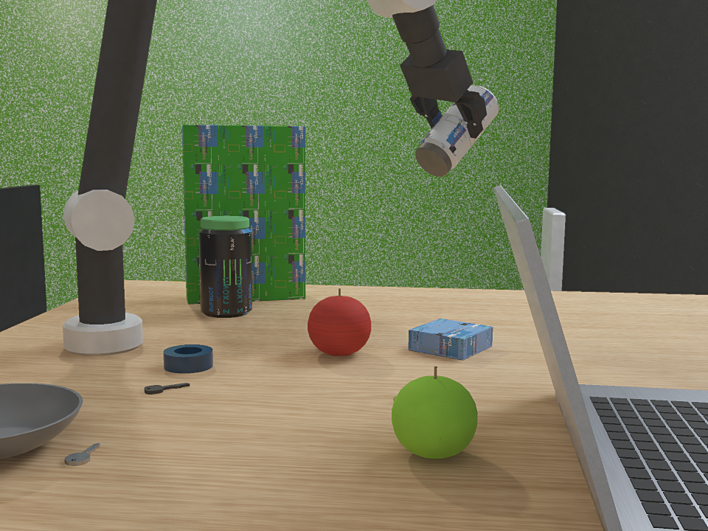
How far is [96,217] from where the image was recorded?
912mm

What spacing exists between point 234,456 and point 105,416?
16.4 cm

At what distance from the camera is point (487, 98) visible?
116.0 centimetres

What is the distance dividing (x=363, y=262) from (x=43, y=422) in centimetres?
360.9

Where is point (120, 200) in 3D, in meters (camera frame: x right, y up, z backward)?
(-0.278, 0.077, -0.921)

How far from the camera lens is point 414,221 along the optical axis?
4.360 meters

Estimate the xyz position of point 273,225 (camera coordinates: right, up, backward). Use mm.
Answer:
(-129, 65, -1247)

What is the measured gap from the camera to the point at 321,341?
91.5 cm

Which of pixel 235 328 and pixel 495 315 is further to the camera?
pixel 495 315

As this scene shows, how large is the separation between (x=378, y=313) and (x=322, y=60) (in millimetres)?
3072

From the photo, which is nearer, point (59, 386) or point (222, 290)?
point (59, 386)

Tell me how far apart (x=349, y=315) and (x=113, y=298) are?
29.2cm

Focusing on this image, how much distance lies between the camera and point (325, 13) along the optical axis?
3.991 metres

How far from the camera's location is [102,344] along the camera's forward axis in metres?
0.928

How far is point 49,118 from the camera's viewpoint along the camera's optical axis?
357.7cm

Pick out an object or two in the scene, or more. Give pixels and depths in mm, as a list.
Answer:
- key (161, 389): 799 mm
- jar (225, 266): 1121 mm

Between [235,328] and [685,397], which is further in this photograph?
[235,328]

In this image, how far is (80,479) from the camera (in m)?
0.594
